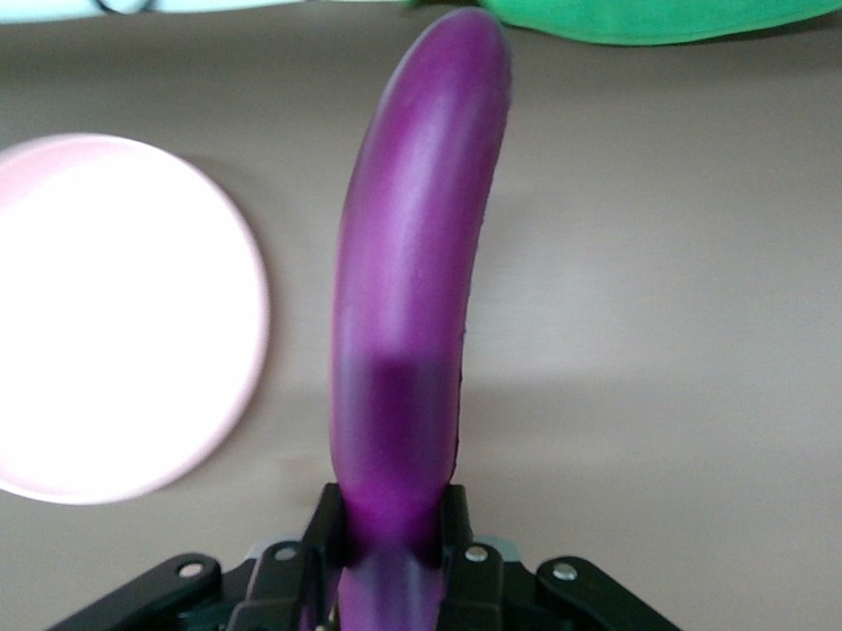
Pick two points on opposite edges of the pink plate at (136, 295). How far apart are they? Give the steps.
Physical span ≈ 19.1 cm
Edges: (134, 142), (134, 496)
Apparent span = 496 - 142 = 354 px
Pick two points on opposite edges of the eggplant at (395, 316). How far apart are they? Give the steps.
Physical span ≈ 3.1 cm
Edges: (335, 308), (464, 326)
Apparent span = √((464 - 335)² + (326 - 308)²) = 130 px
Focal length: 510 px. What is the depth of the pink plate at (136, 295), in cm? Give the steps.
Distance = focal length × physical span / apparent span = 510 × 19.1 / 354 = 27.5 cm
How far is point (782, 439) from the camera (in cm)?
27.1
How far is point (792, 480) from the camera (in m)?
0.270
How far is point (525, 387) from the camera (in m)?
0.280
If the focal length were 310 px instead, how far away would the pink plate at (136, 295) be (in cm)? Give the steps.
Distance = focal length × physical span / apparent span = 310 × 19.1 / 354 = 16.7 cm
